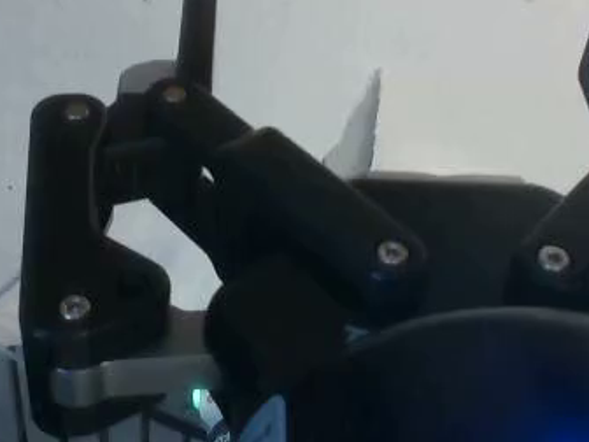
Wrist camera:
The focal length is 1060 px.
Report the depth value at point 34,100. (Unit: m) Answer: approx. 0.711 m
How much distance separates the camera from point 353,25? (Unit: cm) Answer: approx. 65.6 cm
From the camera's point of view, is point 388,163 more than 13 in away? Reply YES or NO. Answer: YES
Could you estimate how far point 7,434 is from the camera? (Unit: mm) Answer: approx. 1033 mm
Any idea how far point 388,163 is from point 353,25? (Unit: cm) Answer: approx. 12.3 cm
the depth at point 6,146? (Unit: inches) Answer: approx. 29.2 in
